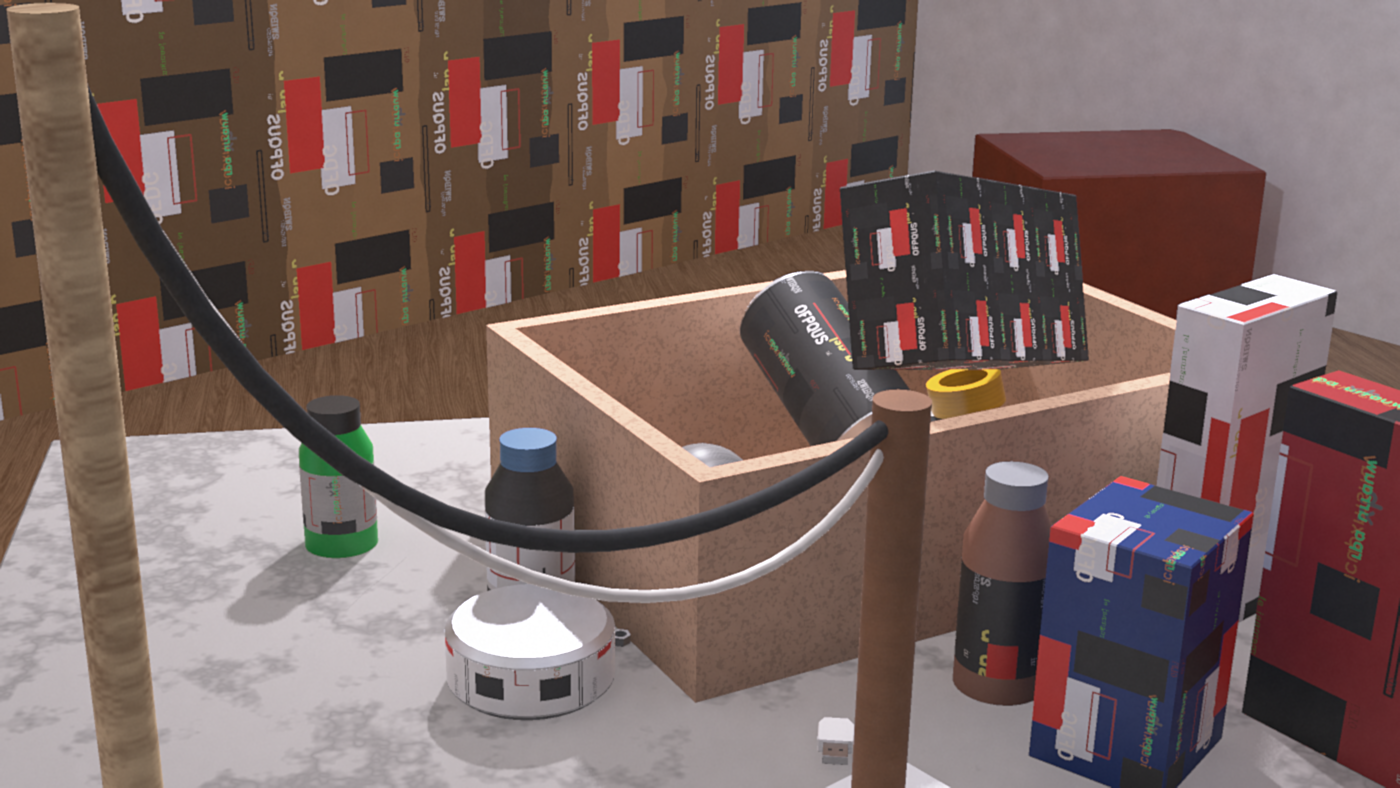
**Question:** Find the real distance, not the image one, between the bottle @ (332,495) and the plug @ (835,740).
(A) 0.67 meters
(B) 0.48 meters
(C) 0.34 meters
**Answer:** C

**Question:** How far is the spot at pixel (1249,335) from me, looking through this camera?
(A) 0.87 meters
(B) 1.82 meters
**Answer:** A

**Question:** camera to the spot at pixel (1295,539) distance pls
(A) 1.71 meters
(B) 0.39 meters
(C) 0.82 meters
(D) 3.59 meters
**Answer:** C

